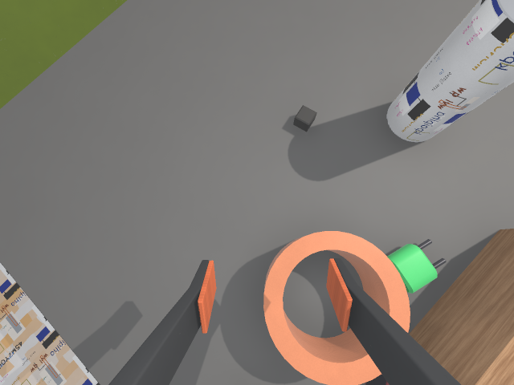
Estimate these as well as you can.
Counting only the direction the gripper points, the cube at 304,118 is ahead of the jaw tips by 5.8 inches.
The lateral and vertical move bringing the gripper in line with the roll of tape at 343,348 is 2.3 inches right and 3.6 inches down.
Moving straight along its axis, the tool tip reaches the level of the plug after 2.3 inches.
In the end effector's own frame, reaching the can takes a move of 5.1 inches right, 4.1 inches up and 3.0 inches forward.
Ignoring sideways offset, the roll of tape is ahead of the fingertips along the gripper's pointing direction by 0.9 inches.
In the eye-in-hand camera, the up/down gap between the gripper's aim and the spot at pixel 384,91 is 3.7 inches up.
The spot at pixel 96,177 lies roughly 8.8 inches from the fingertips.
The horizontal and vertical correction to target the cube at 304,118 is 1.6 inches right and 2.7 inches up.
